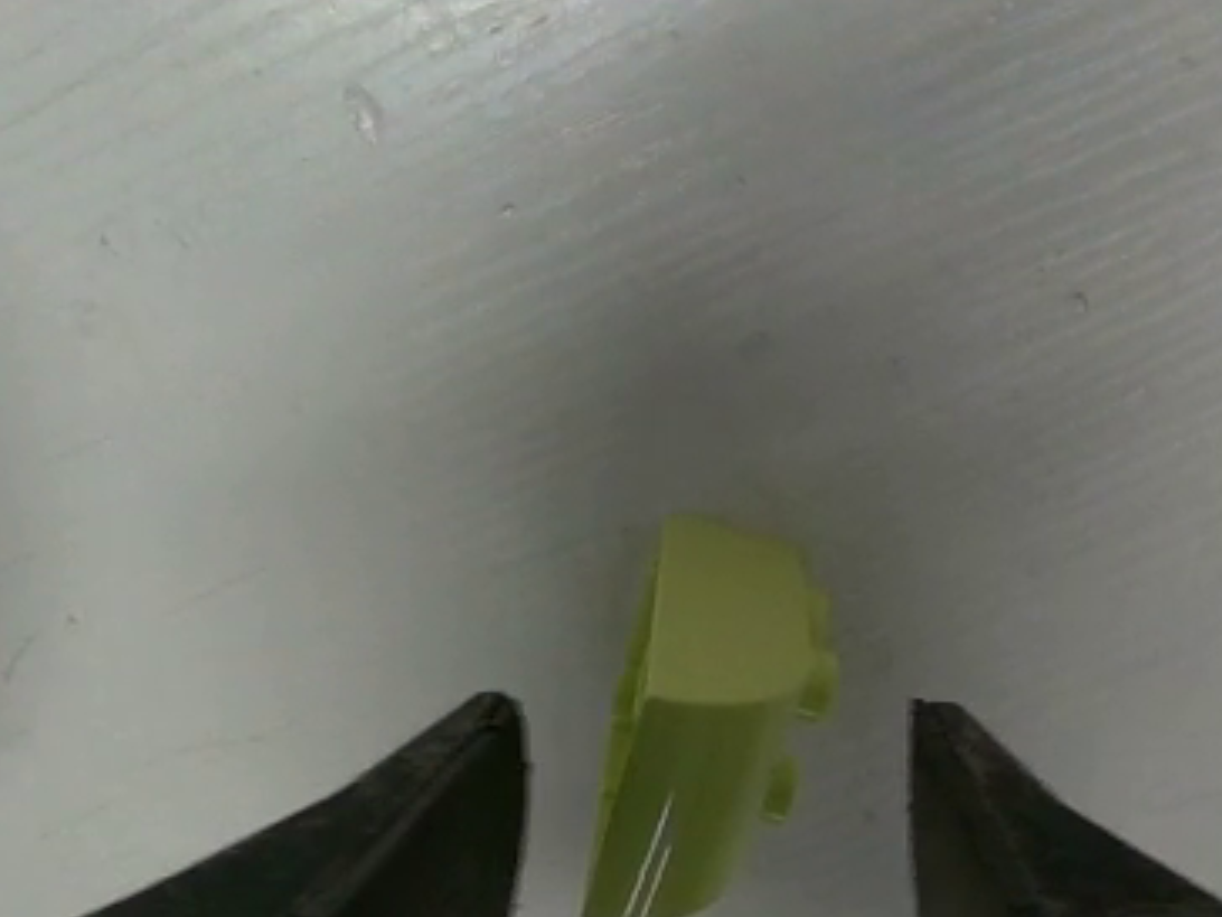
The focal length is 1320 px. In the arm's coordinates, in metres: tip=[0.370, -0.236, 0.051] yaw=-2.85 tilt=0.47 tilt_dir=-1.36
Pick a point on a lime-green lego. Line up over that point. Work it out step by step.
Lime-green lego: pixel (730, 653)
Going straight down, the gripper lands at: (713, 728)
Error right in the image ≈ 0.002 m
Error up in the image ≈ 0.009 m
Image right, in the arm's axes = (cos(yaw), sin(yaw)) = (cos(-2.85), sin(-2.85)) = (-0.958, -0.287)
Image up, in the arm's axes = (-sin(yaw), cos(yaw)) = (0.287, -0.958)
Move = error right × image right + error up × image up = 0.002 × (-0.958, -0.287) + 0.009 × (0.287, -0.958) = (0.001, -0.009) m
Target = tip + move = (0.370, -0.236) + (0.001, -0.009) = (0.371, -0.245) m
Length of the move = √(0.001² + (-0.009)²) = 0.009 m
Lined up to begin with (within 0.02 m)? 0.009 < 0.02, so yes
